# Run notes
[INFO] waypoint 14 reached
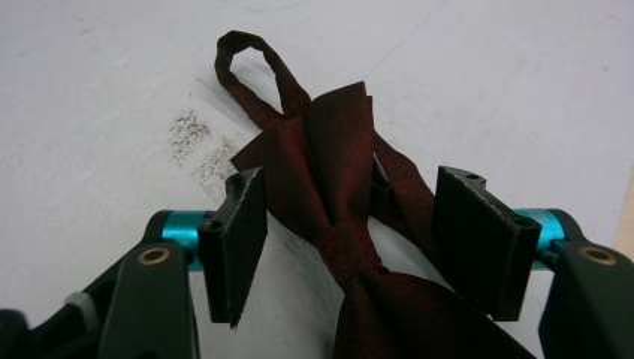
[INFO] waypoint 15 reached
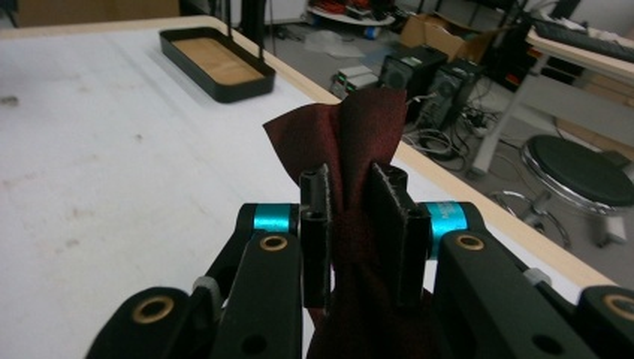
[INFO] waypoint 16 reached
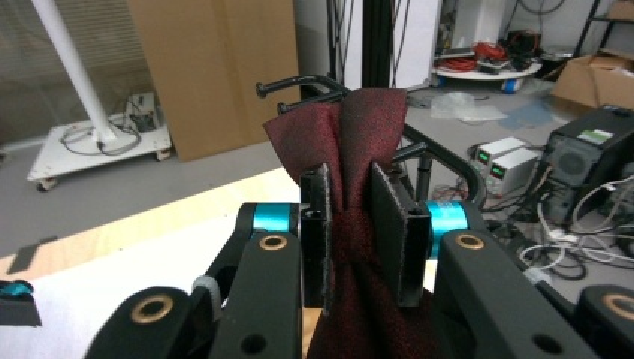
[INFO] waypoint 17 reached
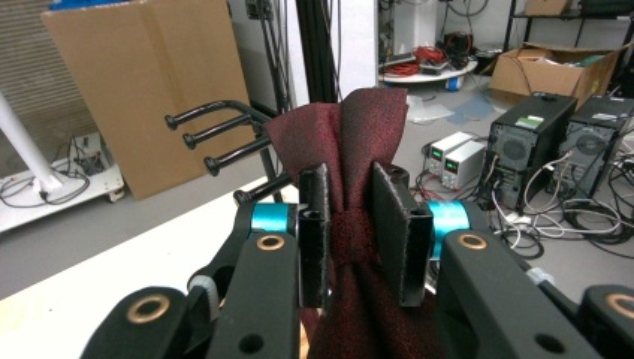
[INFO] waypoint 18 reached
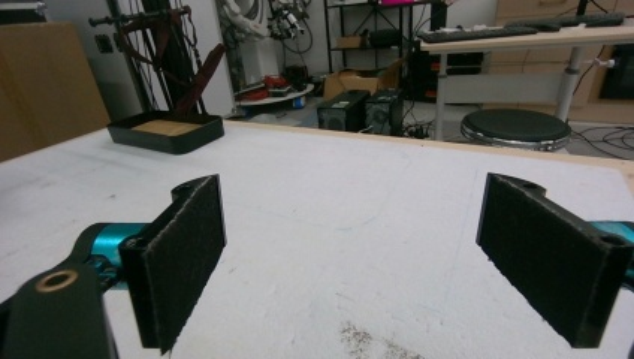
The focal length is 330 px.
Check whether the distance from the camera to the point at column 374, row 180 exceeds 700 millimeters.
No.
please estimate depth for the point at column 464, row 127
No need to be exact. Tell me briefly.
1134 millimeters, roughly.
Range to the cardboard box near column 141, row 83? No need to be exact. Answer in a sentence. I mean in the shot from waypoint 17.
I'd estimate 1519 millimeters.
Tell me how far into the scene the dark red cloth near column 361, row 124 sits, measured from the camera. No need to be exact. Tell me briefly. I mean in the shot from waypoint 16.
122 millimeters.
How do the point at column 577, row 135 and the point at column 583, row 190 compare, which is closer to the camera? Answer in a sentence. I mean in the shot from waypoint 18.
The point at column 583, row 190 is closest.
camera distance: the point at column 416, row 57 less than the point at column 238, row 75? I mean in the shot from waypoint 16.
No.
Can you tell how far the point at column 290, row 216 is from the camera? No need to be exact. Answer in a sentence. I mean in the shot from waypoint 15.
The point at column 290, row 216 sits about 87 millimeters away.
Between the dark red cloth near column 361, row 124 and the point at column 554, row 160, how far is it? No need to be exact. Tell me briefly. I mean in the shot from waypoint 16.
~1370 millimeters
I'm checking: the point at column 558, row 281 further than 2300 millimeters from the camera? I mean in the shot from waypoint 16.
No.
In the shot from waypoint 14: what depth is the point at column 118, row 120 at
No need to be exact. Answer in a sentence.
It's about 149 millimeters away.
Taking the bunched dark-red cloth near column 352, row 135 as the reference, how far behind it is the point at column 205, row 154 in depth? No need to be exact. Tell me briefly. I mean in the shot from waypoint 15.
237 millimeters, approximately.
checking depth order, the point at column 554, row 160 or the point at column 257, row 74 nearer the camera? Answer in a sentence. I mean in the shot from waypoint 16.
The point at column 554, row 160 is nearer the lens.
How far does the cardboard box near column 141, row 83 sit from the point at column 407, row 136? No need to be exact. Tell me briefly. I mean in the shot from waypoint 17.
Best guess: 1487 millimeters.
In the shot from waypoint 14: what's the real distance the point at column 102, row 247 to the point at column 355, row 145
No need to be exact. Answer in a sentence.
That's roughly 96 millimeters.
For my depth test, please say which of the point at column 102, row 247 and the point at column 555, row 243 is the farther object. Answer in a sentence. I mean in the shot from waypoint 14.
The point at column 102, row 247 is farther.
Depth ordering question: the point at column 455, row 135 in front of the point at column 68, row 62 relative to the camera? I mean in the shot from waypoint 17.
No.
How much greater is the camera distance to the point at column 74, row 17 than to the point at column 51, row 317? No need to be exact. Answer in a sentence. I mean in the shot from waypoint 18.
The point at column 74, row 17 is 2010 millimeters farther back.
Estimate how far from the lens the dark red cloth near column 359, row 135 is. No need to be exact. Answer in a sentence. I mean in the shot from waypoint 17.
Its depth is about 122 millimeters.
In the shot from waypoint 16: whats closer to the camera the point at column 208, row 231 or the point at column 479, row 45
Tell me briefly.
Going with the point at column 208, row 231.
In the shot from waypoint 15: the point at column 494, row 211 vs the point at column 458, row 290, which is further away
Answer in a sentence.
The farther one is the point at column 494, row 211.
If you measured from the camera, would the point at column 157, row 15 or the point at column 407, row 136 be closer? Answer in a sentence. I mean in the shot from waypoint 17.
The point at column 157, row 15 is nearer.
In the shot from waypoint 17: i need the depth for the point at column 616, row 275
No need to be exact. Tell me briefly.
Estimated at 1035 millimeters.
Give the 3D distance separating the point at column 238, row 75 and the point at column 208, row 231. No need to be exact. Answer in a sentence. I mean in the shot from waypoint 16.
The distance is about 1482 millimeters.
